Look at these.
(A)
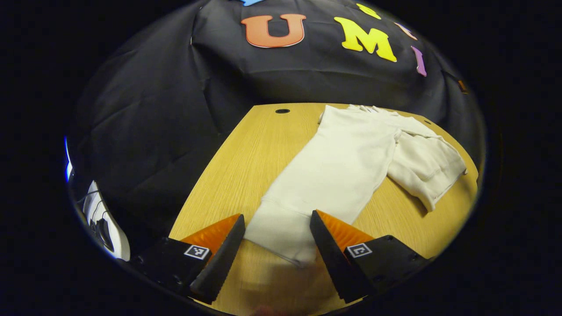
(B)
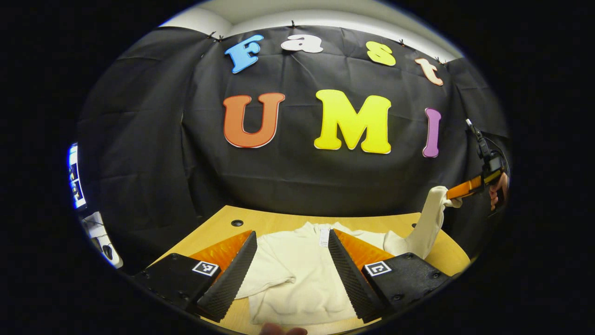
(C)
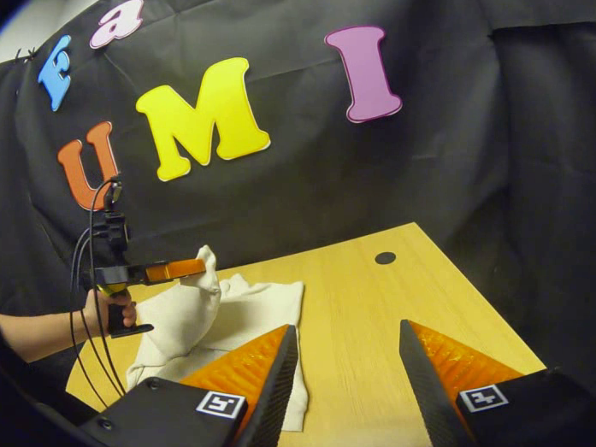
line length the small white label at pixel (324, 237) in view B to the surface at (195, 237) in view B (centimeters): 46.4
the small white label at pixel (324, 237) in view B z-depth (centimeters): 47.0
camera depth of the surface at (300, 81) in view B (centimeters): 55.7
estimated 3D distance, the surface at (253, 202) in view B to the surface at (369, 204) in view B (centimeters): 56.2
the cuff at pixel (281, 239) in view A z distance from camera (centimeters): 12.0
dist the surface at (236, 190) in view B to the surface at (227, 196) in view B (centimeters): 7.7
